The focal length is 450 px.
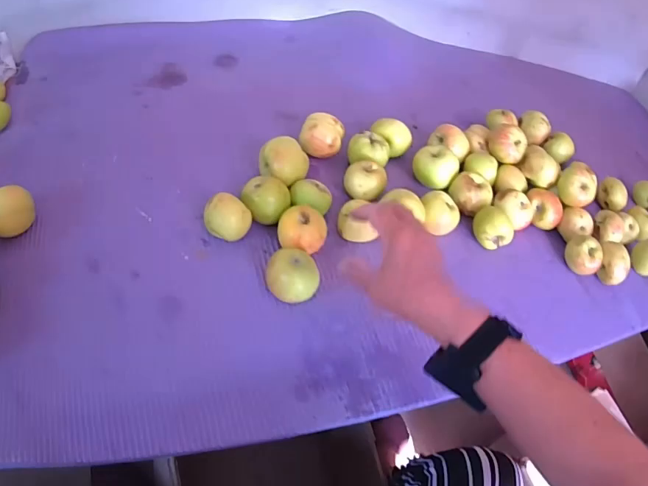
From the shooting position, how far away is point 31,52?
72.2 cm

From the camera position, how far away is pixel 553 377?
286 mm

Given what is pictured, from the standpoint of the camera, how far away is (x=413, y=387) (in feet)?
1.487

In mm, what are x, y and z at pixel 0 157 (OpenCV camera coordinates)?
(-474, -146, 542)

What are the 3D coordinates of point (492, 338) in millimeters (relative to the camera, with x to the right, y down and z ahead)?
(127, 68, 317)

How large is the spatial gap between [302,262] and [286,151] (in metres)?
0.158

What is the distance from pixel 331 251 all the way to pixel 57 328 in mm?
321

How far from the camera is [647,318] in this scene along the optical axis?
0.637 meters

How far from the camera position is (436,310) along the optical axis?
33.8cm

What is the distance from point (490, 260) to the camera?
0.597 m

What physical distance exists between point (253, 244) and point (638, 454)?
1.445 ft

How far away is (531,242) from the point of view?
24.96 inches

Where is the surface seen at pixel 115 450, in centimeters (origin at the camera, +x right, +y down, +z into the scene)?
(-19.0, 18.4, 34.8)

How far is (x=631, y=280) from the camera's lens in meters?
0.668

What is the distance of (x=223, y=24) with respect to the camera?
871 millimetres

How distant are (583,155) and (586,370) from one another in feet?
1.761
